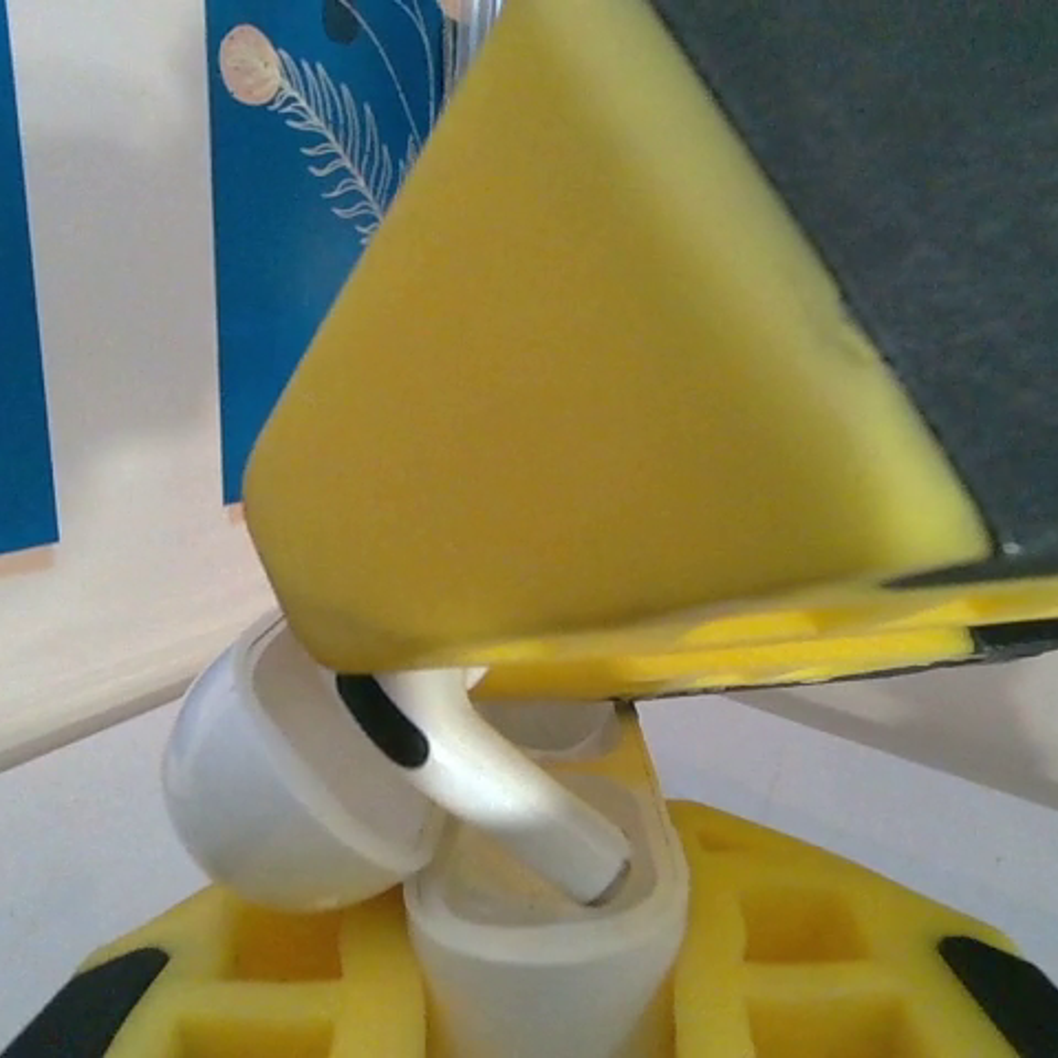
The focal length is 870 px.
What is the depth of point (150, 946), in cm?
6.2
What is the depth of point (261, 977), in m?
0.067
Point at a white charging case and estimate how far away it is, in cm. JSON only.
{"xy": [543, 937], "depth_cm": 5.5}
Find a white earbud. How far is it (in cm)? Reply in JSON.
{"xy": [300, 772], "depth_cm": 5.4}
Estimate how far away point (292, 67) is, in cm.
62.3
